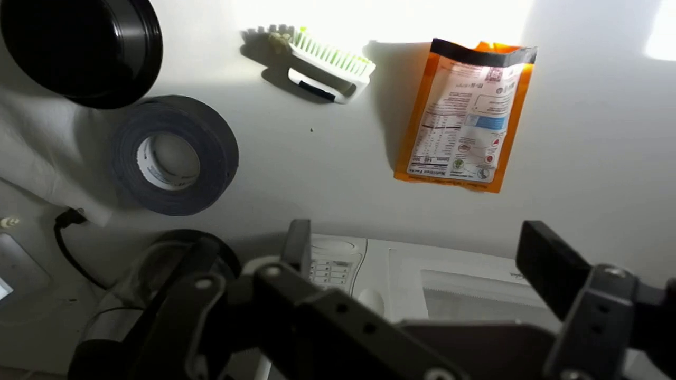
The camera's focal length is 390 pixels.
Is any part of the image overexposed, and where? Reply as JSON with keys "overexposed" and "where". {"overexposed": true, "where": "along the top edge"}
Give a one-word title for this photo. Workspace
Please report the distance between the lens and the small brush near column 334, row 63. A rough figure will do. About 0.45 meters.
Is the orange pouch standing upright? No, it is lying flat on the white surface.
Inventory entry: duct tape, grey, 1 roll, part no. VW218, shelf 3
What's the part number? It's VW218.
